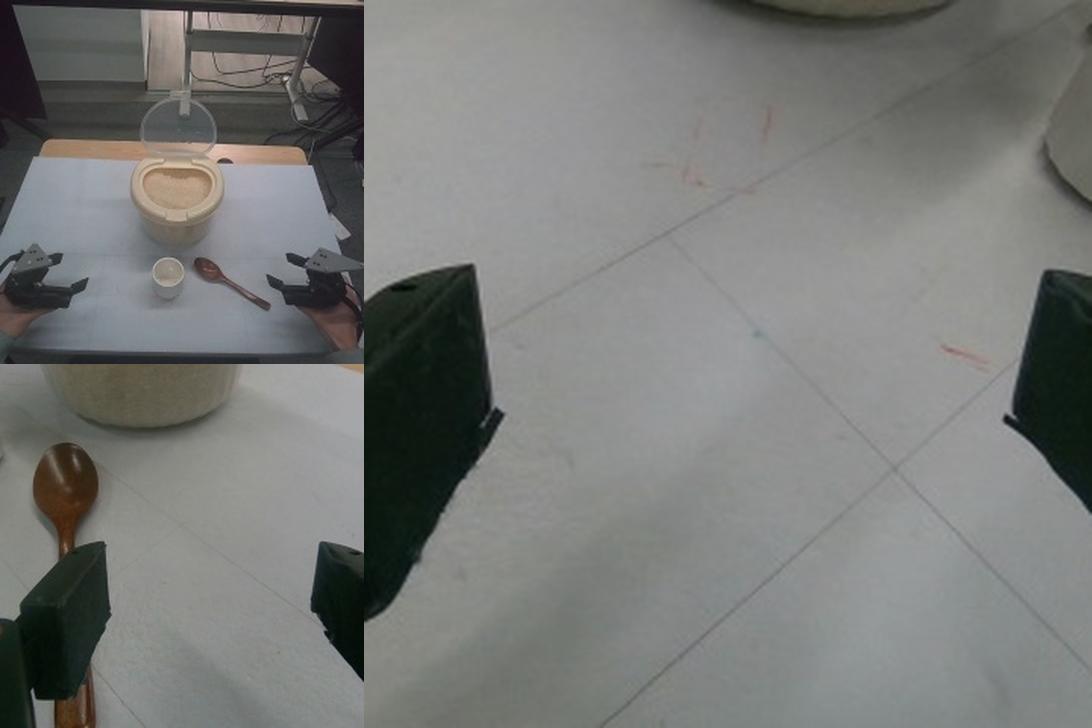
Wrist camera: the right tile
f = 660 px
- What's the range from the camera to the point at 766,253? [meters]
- Approximately 0.195 meters.
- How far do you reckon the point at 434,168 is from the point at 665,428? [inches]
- Approximately 4.4 inches.
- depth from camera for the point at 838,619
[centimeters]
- Approximately 14.3 centimeters.
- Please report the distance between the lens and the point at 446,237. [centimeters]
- Approximately 18.4 centimeters.
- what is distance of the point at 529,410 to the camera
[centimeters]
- Approximately 16.0 centimeters.
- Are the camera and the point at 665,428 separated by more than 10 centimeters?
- Yep.
